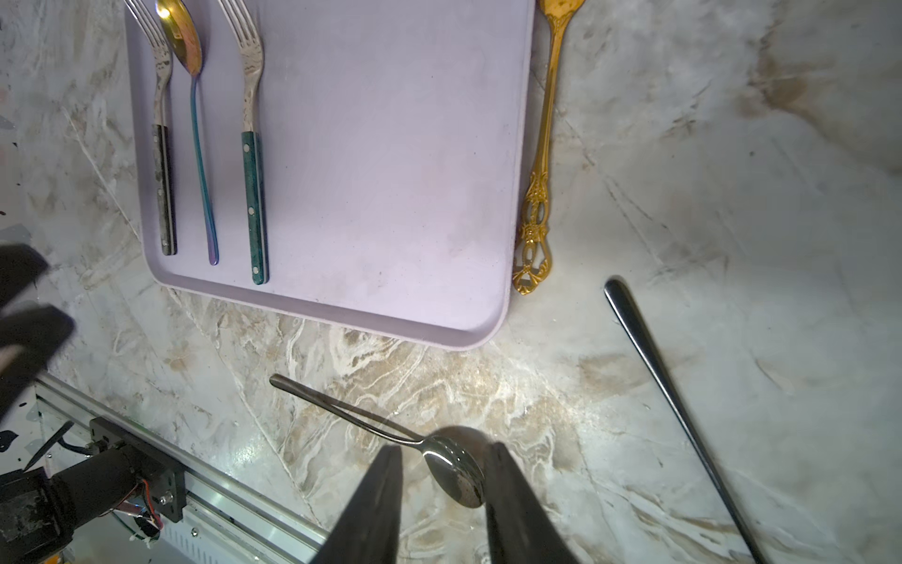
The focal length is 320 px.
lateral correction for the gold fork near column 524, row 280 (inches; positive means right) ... 1.8
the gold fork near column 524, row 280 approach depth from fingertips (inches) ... 4.2
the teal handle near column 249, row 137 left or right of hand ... left
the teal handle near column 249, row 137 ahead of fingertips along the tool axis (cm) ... 20.7
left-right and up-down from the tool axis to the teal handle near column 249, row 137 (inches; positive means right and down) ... [-6.2, -2.8]
